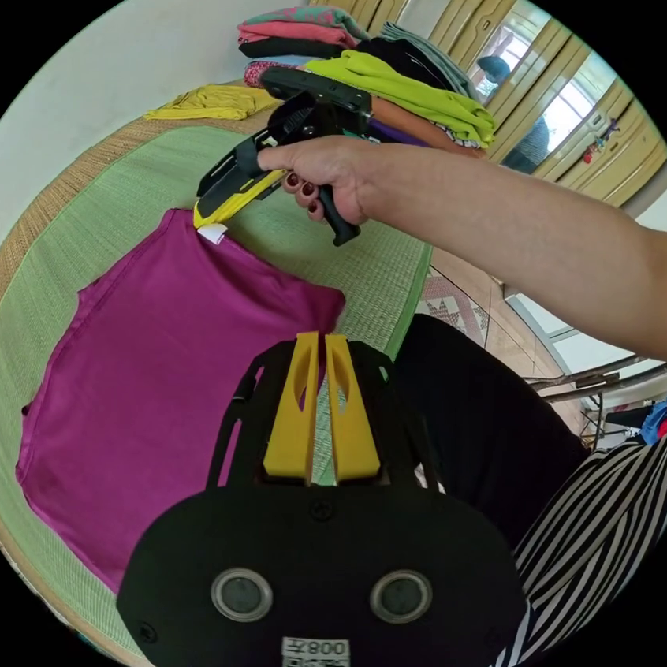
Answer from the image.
What's the camera depth reading for the spot at pixel 406,523 in centimeters? 4.1 cm
Does the spot at pixel 370,460 lie beyond 3 cm of the camera? (Y/N) Y
Can you tell how far the spot at pixel 367,530 is from the camera in centimeters? 4.0 cm
Estimate how far from the lens the spot at pixel 372,499 is. Measure in centimeters. 4.7 cm
